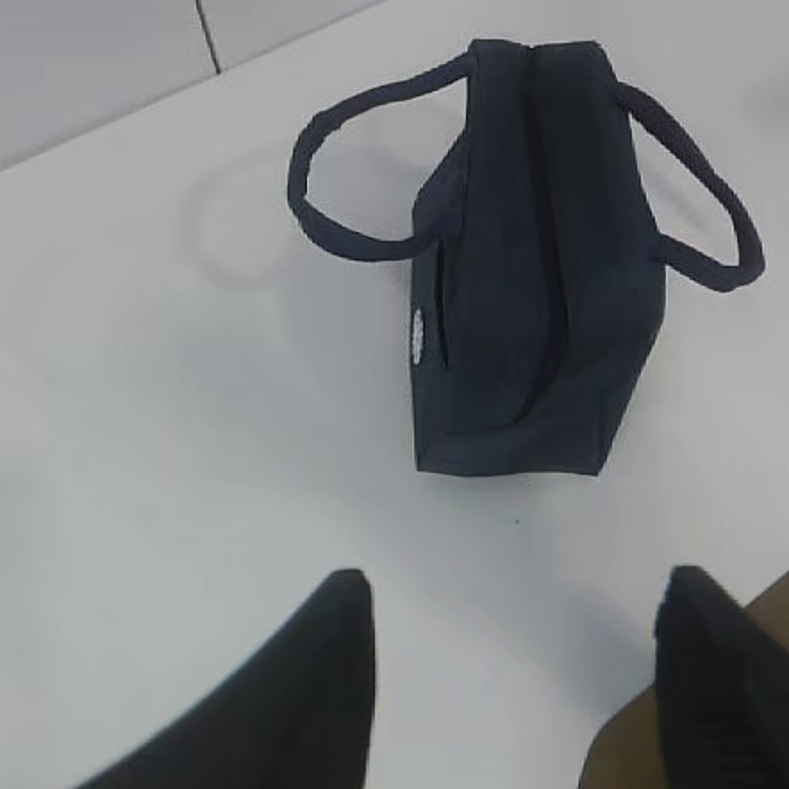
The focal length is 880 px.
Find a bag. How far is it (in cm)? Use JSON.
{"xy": [539, 250], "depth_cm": 45.0}
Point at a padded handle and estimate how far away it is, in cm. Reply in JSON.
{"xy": [329, 232], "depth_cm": 44.8}
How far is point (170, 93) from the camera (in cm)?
72.2
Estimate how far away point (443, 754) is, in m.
0.505
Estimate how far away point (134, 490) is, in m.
0.566
